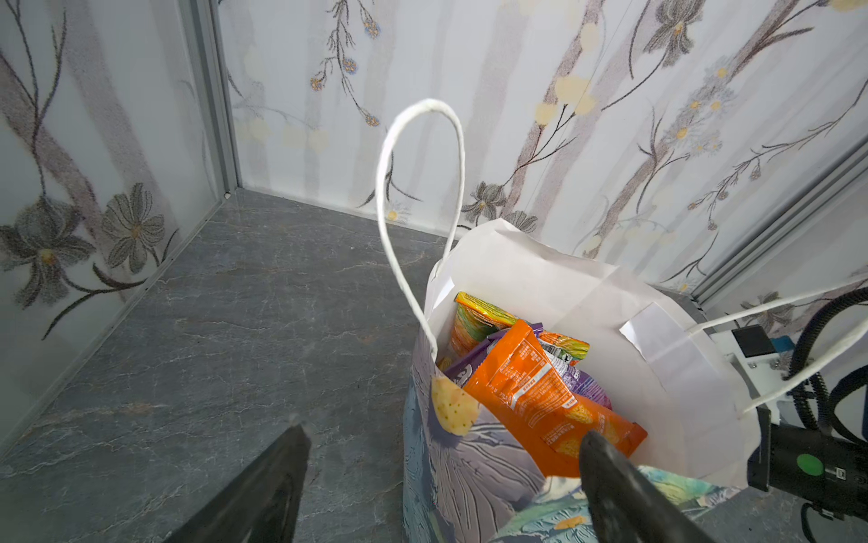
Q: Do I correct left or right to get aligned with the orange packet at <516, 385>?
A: Right, no doubt.
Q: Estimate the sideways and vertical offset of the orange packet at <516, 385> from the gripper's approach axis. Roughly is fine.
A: The gripper should go 0.06 meters right and 0.09 meters down.
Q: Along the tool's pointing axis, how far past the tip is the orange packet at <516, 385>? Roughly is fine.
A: Estimated 0.11 meters.
